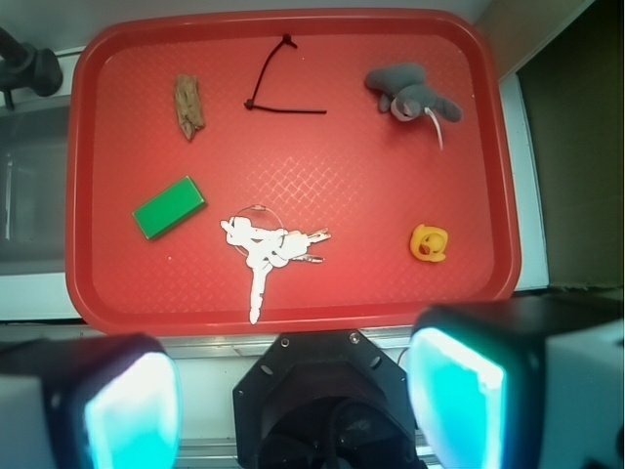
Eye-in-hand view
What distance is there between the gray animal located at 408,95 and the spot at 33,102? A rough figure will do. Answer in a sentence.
Measured in 3D, the distance from the gray animal located at 408,95 to the spot at 33,102 is 40 centimeters.

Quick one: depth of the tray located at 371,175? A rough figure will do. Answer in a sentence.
The tray located at 371,175 appears at a camera distance of 32 centimeters.

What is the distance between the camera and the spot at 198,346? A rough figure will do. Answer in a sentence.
Looking through the camera, the spot at 198,346 is about 31 centimeters away.

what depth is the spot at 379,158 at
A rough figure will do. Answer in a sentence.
The camera is separated from the spot at 379,158 by 32 centimeters.

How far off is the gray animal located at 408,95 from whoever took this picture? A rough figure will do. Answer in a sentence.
Seen from the camera, the gray animal located at 408,95 lies at a depth of 30 centimeters.

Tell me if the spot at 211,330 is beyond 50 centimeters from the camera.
No.

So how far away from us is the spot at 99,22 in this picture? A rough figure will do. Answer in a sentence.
The distance between the lens and the spot at 99,22 is 31 centimeters.

